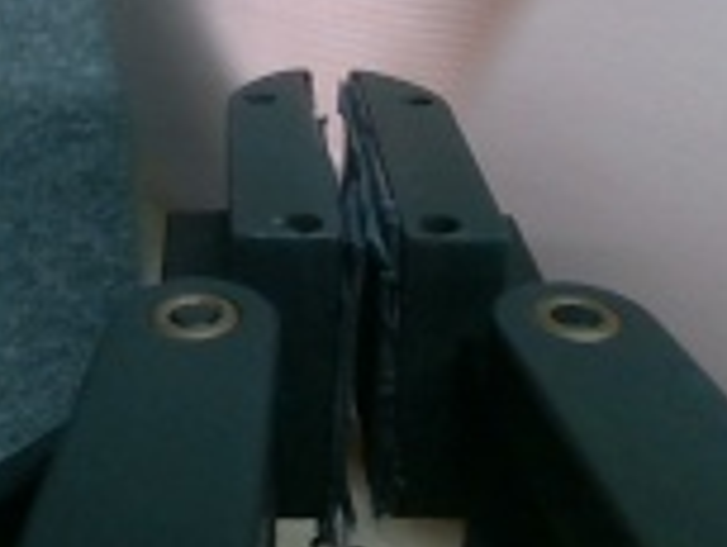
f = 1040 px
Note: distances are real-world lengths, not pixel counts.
Prompt: Any idea how far point <425, 54> is from point <487, 492>? Round it.
Response: 9 cm or so.

Prompt: Work out how far point <425, 54> is from the camera's viewpoint. Round it.
Response: About 16 cm from the camera.

Prompt: What's the length of the vector from point <225, 263> to point <601, 340>? Round it.
Response: I get 3 cm.

Prompt: What's the distance to point <553, 325> from the camera position? Round it.
Response: 8 cm, roughly.

Prompt: what's the real distance point <586, 321> to point <311, 382>
Round it.
Response: Just about 2 cm.

Prompt: what is distance of point <225, 263> to the camera
Round it.
Response: Close to 9 cm.

Prompt: distance from camera to point <601, 340>? Round it.
Response: 7 cm or so.

